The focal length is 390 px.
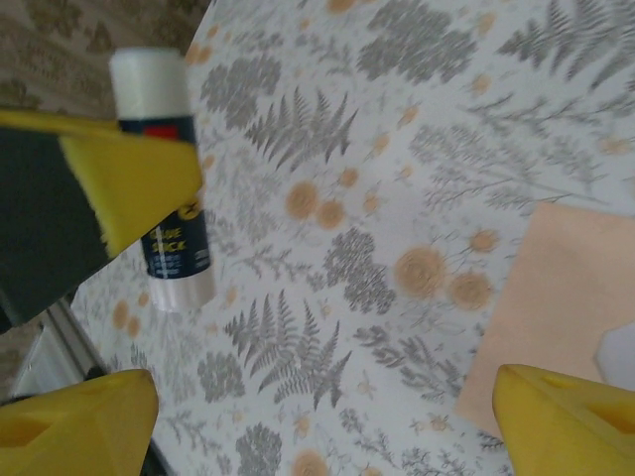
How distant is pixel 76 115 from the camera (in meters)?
0.600

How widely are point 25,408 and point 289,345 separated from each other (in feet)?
0.990

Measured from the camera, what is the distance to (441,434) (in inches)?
10.74

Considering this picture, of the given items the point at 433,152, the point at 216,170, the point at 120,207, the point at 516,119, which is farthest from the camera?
the point at 216,170

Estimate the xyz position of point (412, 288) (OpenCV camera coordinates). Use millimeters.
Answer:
(74, 40, 310)

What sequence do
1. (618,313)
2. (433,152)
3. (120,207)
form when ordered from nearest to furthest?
(120,207)
(618,313)
(433,152)

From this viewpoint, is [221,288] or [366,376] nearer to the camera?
[366,376]

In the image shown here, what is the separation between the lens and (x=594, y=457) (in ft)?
0.201

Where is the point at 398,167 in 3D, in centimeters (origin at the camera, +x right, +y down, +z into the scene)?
(6.9, -6.2, 34.3)

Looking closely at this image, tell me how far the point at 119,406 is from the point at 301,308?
29.2cm

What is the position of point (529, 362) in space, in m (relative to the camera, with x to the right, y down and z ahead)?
(0.137, 0.082, 0.252)

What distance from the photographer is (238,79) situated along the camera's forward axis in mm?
509

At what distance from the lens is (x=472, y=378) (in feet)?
0.882

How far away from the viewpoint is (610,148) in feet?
0.838

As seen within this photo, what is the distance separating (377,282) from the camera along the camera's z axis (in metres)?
0.329

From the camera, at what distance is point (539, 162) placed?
27.8 centimetres

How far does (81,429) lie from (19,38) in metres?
0.656

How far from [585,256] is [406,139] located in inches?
6.64

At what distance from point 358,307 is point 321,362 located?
0.059m

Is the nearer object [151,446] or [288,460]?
[288,460]

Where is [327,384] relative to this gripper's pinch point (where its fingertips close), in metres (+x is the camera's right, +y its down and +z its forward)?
(0.005, 0.091, 0.239)

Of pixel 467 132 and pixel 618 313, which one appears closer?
pixel 618 313

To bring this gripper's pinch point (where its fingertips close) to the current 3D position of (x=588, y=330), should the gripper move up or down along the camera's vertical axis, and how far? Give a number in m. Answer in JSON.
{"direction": "down", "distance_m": 0.022}

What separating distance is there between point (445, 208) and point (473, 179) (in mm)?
30

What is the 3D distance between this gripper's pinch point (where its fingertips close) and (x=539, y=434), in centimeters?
4.6

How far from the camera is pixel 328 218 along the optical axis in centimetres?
37.3

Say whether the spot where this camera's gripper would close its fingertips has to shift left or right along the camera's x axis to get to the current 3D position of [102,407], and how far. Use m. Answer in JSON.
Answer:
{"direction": "left", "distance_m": 0.042}
